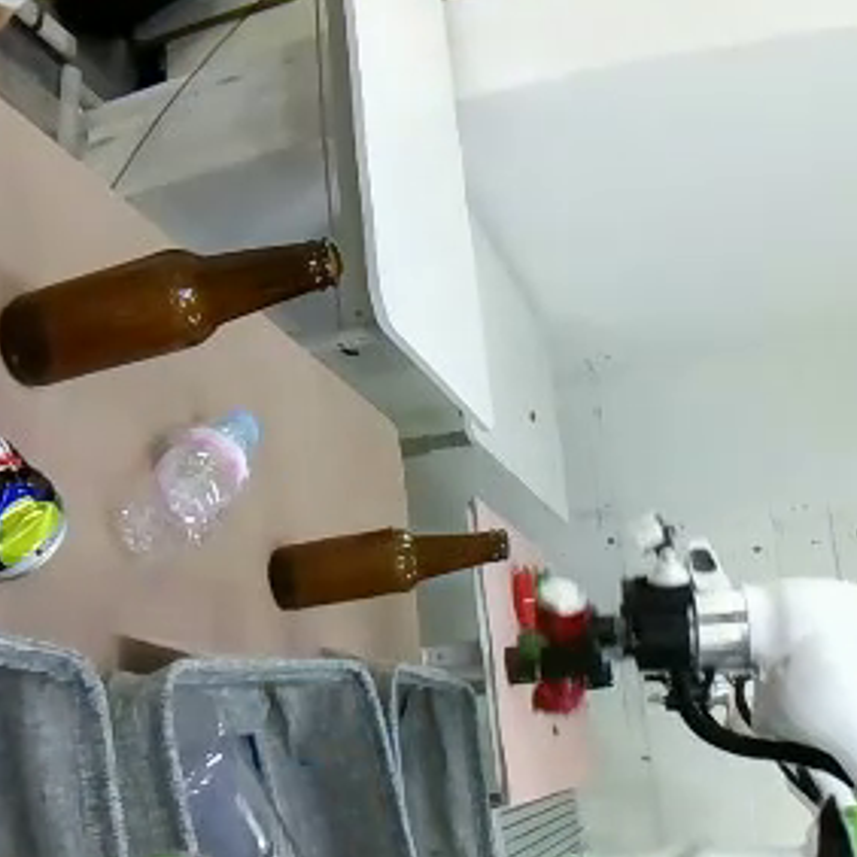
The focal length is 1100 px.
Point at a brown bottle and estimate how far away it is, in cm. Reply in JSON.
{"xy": [156, 305], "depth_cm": 53.5}
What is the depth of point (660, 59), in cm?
193.4
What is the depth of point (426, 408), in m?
1.753
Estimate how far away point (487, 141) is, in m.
2.201
